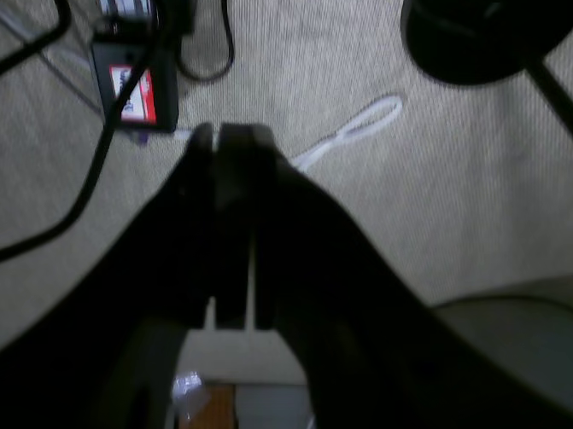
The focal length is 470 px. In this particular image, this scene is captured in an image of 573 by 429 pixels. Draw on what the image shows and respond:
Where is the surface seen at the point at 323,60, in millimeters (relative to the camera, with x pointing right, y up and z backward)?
(48, 210, -643)

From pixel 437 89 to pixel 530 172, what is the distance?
258 millimetres

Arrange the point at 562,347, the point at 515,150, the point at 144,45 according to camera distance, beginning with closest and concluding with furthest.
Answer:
the point at 144,45, the point at 515,150, the point at 562,347

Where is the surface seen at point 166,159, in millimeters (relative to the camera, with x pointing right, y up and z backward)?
(-197, 91, -747)

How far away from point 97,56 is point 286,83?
25.9 centimetres

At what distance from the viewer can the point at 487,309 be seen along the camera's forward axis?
111.1 cm

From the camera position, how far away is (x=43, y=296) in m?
1.013

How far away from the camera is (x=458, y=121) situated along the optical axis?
2.413 ft

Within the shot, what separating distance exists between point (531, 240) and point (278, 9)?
690 millimetres

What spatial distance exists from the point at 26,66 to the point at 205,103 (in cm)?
25.5

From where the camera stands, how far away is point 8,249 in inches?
35.41

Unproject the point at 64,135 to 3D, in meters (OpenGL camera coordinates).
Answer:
(-0.351, 0.125, -0.703)

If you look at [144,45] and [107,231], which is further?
[107,231]

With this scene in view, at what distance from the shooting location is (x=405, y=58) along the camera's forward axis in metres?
0.651

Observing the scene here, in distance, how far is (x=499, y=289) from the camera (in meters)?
1.095

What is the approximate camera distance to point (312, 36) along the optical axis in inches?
24.23

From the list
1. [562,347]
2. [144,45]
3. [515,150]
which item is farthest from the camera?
[562,347]

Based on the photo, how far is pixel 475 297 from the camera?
1115mm

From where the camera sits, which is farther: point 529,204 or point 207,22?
point 529,204

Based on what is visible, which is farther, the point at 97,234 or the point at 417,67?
the point at 97,234

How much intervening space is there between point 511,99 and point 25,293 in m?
1.020

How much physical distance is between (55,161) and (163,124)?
262mm

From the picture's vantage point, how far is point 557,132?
30.18 inches
